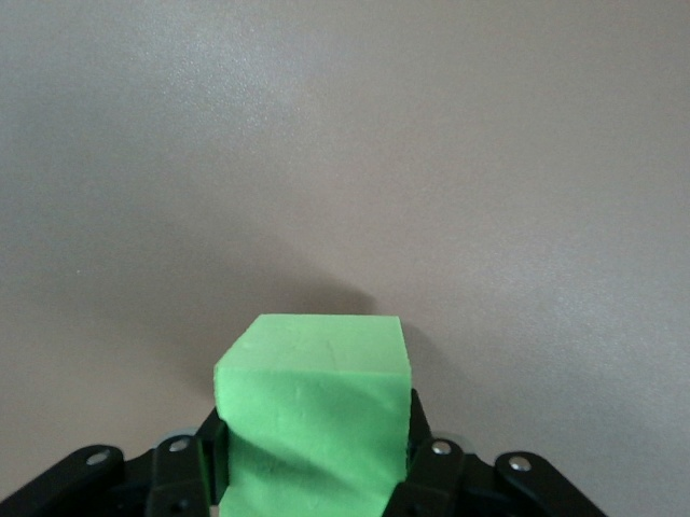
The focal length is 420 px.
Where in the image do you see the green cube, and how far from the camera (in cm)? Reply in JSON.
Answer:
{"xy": [316, 416], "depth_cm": 12.3}

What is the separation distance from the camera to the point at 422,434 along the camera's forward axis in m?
0.12

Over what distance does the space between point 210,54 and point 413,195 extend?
4.34 inches

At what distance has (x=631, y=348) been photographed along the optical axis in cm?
19.1

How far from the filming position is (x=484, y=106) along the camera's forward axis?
182mm

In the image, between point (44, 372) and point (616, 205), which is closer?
point (616, 205)

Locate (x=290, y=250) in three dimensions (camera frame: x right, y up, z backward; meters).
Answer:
(-0.027, 0.006, -0.193)

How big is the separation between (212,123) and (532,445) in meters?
0.21

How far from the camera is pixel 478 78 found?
0.18 m

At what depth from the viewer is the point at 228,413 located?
12.4cm

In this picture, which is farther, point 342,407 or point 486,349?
point 486,349

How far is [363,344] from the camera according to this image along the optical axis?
0.14 meters

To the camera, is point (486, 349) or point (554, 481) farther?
point (486, 349)

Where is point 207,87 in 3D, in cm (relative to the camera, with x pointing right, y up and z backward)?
(-6.3, 7.9, -18.7)

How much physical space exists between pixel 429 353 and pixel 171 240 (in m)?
0.13

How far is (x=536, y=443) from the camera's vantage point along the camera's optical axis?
199mm

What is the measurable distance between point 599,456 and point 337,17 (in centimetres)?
23.6

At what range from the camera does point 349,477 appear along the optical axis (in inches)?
4.91
